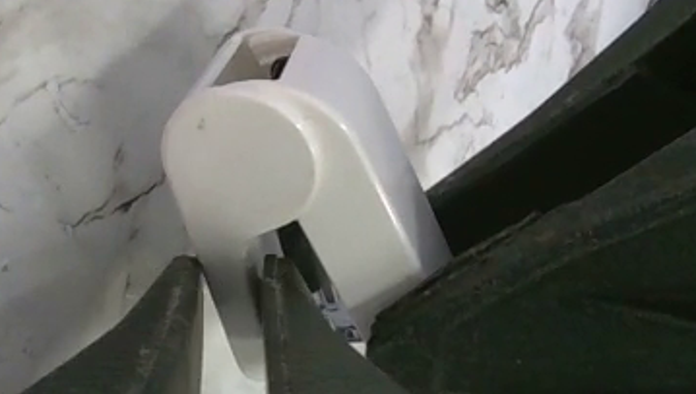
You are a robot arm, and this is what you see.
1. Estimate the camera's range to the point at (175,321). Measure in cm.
10.9 cm
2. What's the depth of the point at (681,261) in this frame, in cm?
12.5 cm
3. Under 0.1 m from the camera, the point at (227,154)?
Nope
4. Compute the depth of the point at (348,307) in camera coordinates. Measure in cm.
14.8 cm
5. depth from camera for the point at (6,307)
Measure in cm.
14.2 cm
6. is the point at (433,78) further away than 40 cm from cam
Nope
